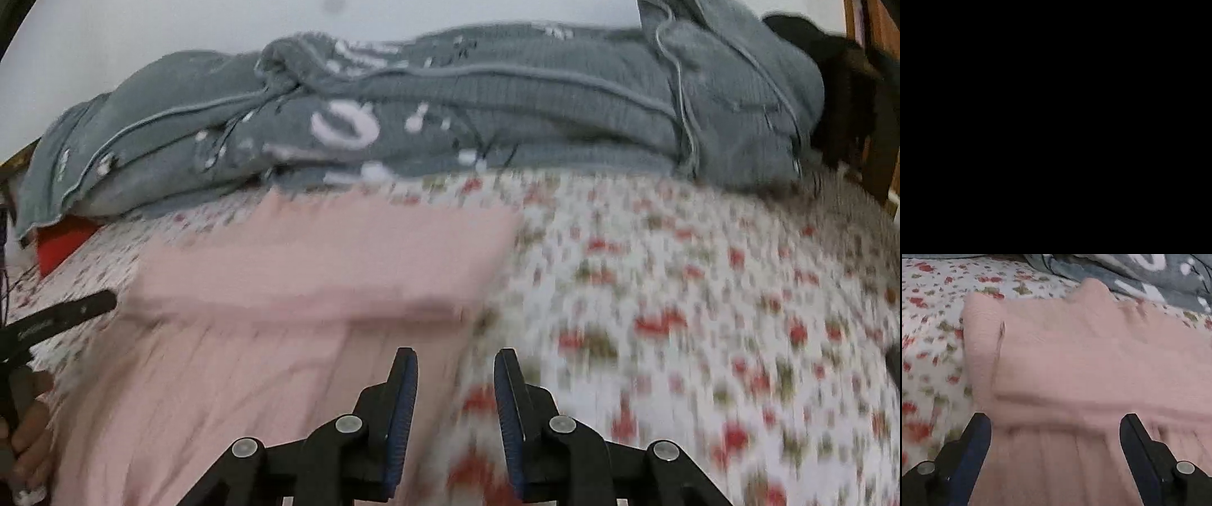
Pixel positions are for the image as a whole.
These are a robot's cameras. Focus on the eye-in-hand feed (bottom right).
**Question:** Give me the depth of the pink knit garment at (1121, 363). (Unit: cm)
**Answer:** 20.9

**Question:** Give me the depth of the surface at (906, 345). (Unit: cm)
**Answer:** 19.5

**Question:** Give me the depth of the surface at (1049, 322). (Unit: cm)
**Answer:** 26.9

**Question:** Give me the depth of the surface at (1018, 480). (Unit: cm)
**Answer:** 13.9

